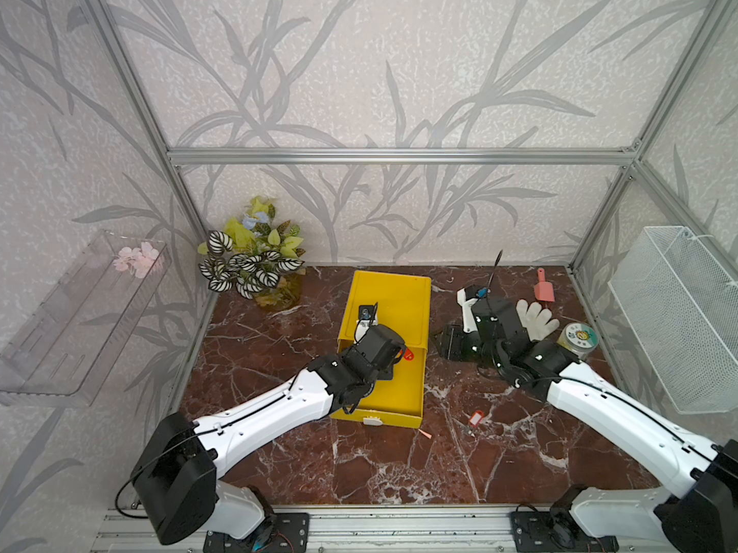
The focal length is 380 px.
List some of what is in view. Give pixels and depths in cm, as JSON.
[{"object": "pink plastic scoop", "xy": [544, 292], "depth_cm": 113.2}]
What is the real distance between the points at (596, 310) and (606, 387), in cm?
76.8
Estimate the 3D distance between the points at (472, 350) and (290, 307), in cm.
63.4
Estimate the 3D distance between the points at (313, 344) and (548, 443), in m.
0.638
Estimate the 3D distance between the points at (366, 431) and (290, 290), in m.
0.472
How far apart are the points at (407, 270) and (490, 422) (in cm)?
53.9
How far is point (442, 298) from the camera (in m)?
1.150
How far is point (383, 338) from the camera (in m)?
0.606
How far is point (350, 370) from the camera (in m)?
0.604
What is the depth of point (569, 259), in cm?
126.0
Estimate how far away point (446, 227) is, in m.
1.170
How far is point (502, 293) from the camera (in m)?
1.164
